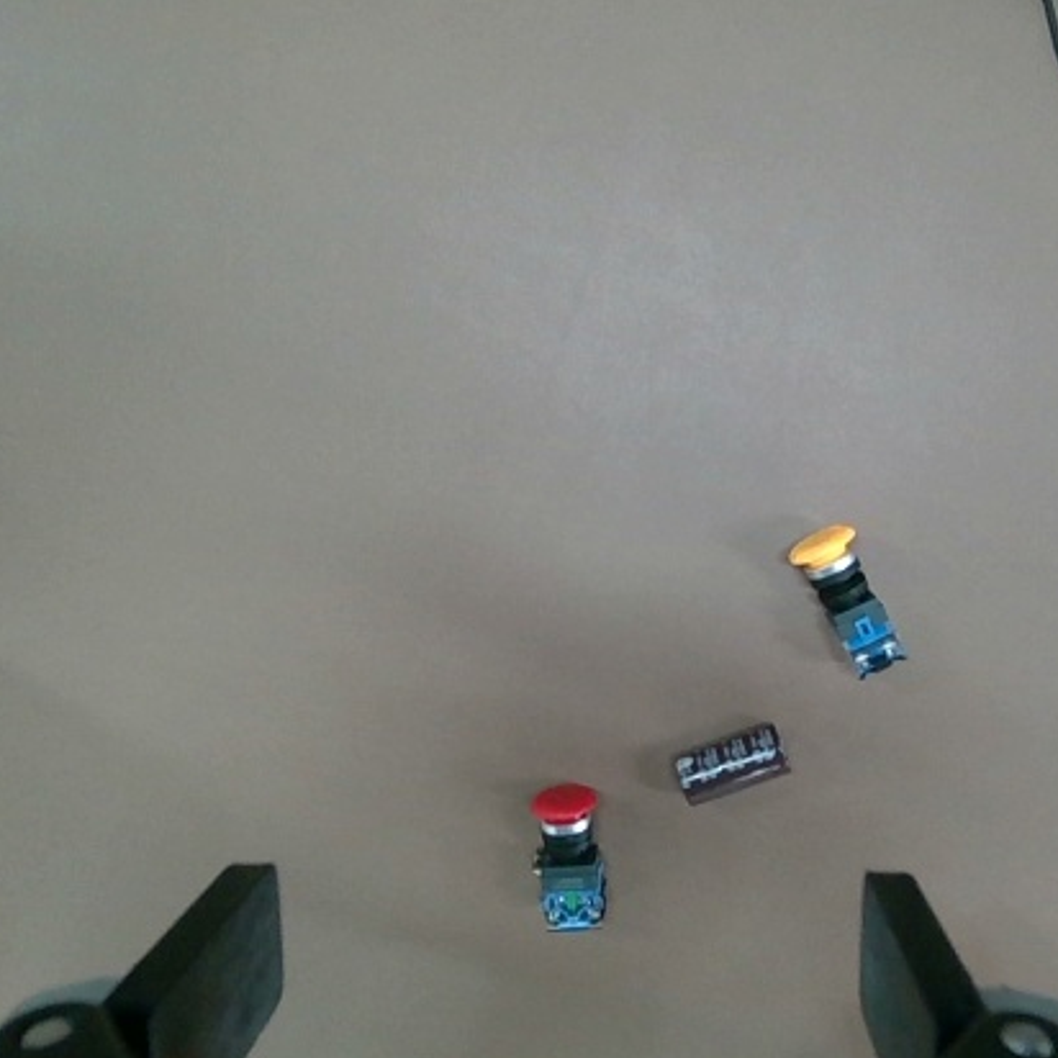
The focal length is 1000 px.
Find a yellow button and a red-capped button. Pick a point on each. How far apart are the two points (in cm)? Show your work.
Yellow button: pixel (825, 545), depth ≈ 53.3 cm
Red-capped button: pixel (568, 802), depth ≈ 56.9 cm
Gap across the image ≈ 20.3 cm
Depth gap = 56.9 - 53.3 = 3.6 cm
Straight-line distance = √(gap across the image² + depth gap²) = √(20.3² + 3.6²) = 20.6 cm
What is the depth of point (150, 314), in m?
0.576
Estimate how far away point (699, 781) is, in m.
0.558
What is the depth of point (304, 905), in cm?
60.6
